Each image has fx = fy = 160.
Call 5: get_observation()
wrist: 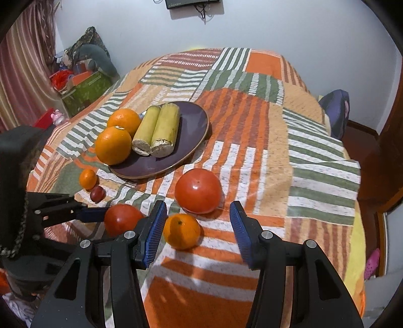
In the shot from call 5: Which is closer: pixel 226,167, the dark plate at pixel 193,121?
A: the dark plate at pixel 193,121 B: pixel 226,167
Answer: B
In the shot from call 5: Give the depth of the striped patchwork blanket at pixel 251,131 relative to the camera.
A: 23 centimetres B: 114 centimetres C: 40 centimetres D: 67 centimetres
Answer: A
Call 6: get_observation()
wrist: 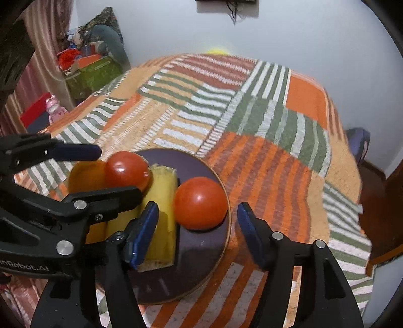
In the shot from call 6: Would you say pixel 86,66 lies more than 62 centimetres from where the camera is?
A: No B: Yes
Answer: B
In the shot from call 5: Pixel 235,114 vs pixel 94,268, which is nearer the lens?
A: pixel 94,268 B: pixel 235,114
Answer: A
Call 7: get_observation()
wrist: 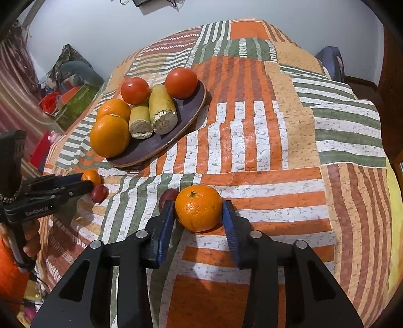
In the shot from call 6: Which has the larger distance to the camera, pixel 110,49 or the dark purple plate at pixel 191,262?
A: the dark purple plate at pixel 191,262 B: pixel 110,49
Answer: B
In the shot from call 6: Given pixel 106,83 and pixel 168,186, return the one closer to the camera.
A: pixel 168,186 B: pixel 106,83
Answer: A
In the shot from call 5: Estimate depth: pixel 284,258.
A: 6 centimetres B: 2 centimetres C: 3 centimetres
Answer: A
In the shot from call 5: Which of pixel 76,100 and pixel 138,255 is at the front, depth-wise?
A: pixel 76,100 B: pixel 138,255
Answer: B
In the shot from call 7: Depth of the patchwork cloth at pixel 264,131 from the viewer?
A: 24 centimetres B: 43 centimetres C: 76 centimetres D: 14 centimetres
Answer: D
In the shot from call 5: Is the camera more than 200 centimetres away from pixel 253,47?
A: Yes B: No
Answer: B
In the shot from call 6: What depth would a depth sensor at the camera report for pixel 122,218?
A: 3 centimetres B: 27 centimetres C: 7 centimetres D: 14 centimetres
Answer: D
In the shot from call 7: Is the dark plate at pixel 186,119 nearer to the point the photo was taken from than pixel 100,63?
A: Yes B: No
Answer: A
